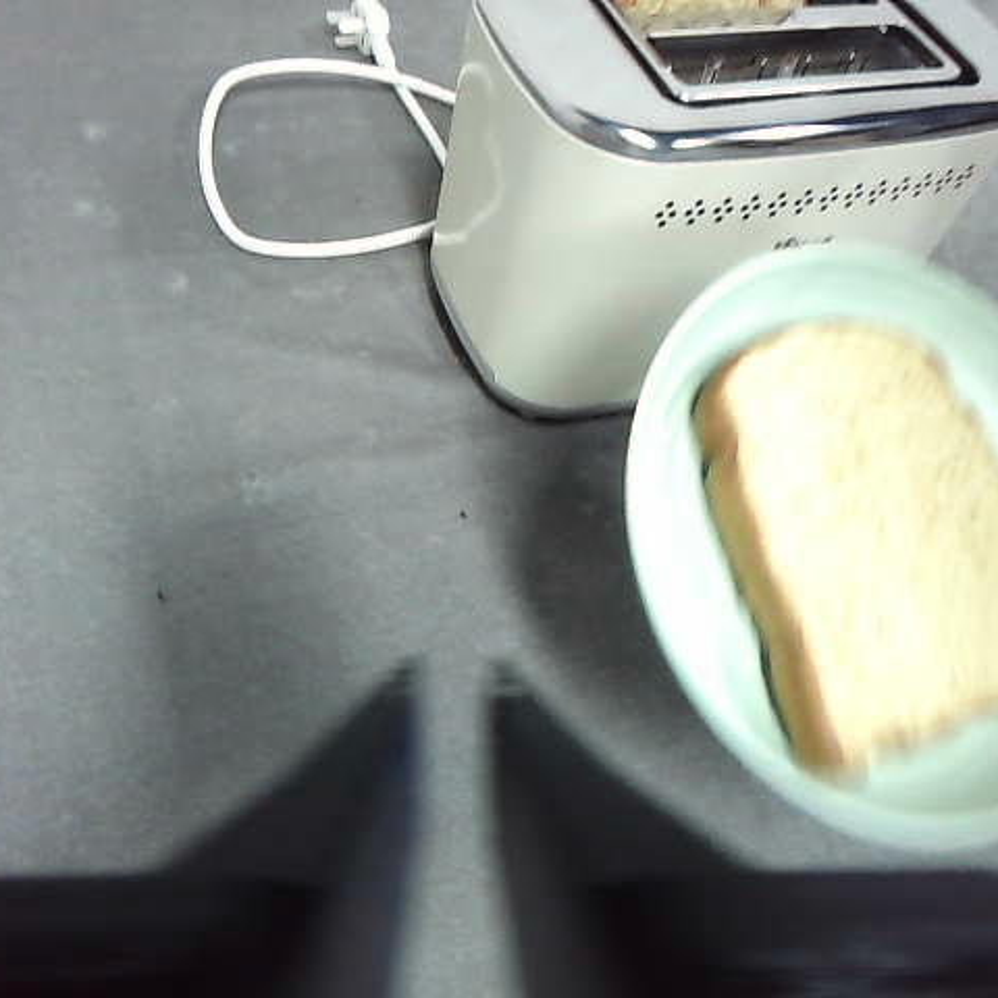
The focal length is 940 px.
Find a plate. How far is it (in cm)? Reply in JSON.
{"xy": [994, 778], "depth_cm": 29.9}
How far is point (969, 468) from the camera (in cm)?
34.4
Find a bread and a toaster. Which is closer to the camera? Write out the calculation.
Bread: at (907, 614), depth ~ 31.3 cm
Toaster: at (626, 161), depth ~ 36.0 cm
Depths: 31.3 < 36.0
Closer to the camera: bread
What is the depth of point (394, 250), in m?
0.572
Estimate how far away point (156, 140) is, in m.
0.600
